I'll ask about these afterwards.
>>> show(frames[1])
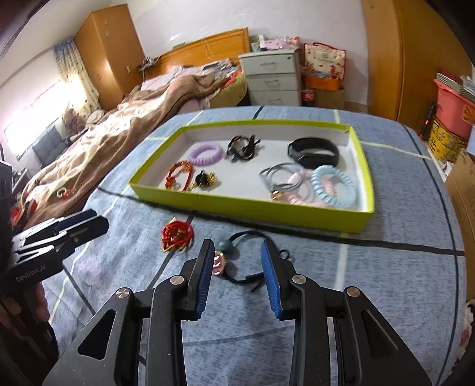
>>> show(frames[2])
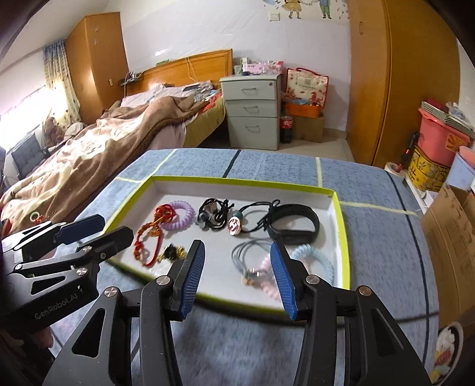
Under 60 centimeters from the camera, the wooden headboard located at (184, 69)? No.
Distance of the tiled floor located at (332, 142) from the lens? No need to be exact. 141 centimeters.
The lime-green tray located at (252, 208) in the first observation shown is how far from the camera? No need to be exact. 15 centimeters.
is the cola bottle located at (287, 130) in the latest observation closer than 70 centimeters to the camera No.
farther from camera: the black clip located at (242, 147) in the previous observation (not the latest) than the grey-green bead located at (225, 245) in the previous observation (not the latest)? Yes.
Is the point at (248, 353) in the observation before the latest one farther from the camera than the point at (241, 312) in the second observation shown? No.
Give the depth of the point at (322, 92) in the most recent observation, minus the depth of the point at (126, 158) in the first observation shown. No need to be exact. 80 centimeters.
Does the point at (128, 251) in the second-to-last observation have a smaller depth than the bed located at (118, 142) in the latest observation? Yes.
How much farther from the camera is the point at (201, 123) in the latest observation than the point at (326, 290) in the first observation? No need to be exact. 97 centimeters.
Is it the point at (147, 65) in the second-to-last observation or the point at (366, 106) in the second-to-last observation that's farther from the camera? The point at (147, 65) in the second-to-last observation.
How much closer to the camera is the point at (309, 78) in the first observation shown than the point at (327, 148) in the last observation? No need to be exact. 22 centimeters.
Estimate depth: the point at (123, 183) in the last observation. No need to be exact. 33 centimeters.
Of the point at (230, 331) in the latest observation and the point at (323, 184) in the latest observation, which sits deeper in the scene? The point at (323, 184) in the latest observation.
